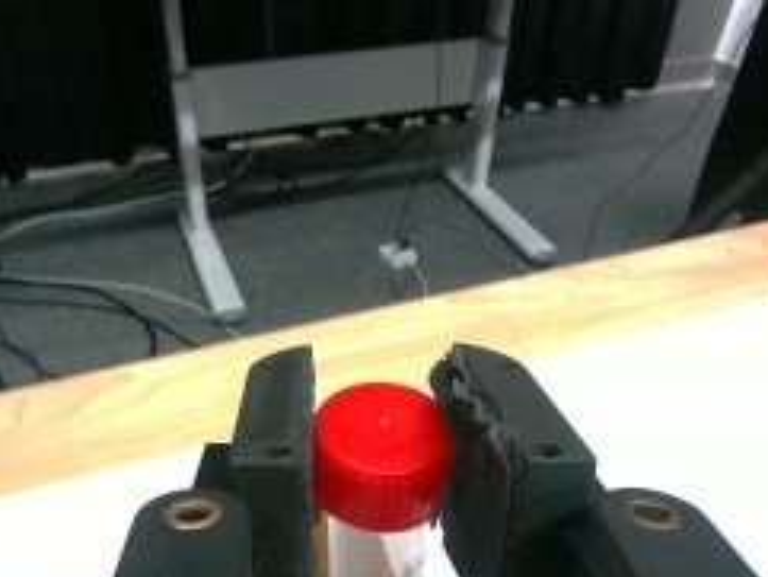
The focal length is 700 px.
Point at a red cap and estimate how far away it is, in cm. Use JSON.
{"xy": [384, 454], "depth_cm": 8.5}
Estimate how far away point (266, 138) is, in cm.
212.1
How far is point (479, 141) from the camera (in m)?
1.749
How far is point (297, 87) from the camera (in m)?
1.587
